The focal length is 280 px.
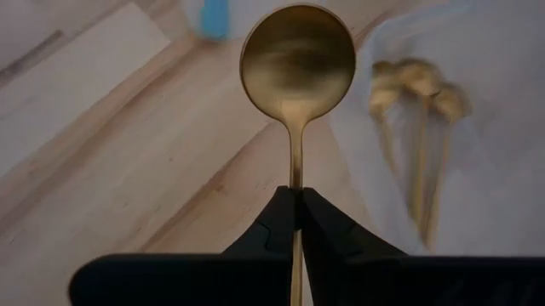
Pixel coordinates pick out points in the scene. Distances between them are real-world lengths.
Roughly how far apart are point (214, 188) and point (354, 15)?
18.1cm

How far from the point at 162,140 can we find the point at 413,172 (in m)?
0.196

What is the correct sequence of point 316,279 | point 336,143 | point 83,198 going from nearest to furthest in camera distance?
point 316,279, point 83,198, point 336,143

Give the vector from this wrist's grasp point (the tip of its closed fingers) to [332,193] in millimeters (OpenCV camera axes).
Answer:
(34, 10, 101)

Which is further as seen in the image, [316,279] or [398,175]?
[398,175]

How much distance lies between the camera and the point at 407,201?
222 mm

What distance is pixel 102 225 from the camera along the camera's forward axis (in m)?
0.177

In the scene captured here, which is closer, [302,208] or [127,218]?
[302,208]

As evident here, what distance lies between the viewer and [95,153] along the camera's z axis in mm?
180

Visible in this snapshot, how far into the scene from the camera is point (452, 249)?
22.7 centimetres

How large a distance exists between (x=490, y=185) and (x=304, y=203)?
0.776 feet

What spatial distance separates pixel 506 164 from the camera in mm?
247

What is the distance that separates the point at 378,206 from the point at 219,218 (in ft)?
0.403

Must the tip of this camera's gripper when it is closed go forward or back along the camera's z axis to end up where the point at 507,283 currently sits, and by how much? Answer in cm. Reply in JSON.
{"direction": "back", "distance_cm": 7.4}

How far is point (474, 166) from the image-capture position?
240 mm

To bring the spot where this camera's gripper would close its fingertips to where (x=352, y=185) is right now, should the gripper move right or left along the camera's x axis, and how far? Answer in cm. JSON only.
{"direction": "right", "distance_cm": 5.0}

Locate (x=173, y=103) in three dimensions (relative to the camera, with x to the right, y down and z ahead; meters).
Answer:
(-0.071, -0.037, 0.194)

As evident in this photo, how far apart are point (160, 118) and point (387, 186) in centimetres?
17.9

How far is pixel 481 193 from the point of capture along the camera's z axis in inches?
9.39

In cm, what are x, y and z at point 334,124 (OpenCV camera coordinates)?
(4.7, -2.4, 21.6)

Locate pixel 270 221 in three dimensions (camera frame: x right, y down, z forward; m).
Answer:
(-0.001, 0.018, 0.075)

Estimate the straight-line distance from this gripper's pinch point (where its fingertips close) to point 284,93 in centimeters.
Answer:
4.4

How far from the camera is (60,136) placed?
177mm

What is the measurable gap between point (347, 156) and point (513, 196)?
165 mm

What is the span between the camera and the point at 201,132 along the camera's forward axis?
19.5 cm

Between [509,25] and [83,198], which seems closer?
[83,198]

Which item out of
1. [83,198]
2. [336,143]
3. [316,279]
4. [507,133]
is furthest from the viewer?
[507,133]
